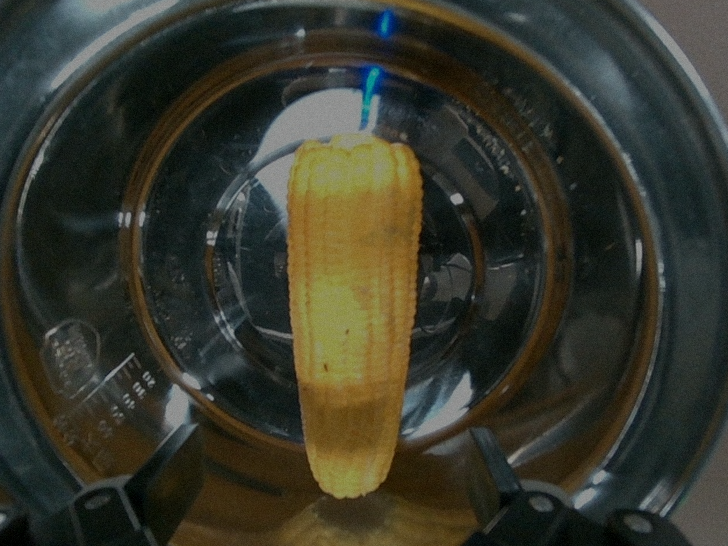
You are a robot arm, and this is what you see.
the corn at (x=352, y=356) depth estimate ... 16.6 cm
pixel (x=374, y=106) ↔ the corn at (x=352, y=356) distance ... 10.3 cm
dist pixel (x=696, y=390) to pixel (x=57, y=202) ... 21.6 cm
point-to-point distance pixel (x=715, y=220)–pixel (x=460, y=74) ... 9.3 cm
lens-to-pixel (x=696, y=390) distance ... 13.3 cm
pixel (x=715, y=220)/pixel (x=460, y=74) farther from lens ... Pixel (x=460, y=74)
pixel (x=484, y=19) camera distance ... 12.2 cm
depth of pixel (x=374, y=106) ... 18.8 cm
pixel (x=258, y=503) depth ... 19.7 cm
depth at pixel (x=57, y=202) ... 15.5 cm
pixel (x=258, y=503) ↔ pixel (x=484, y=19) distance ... 20.3 cm
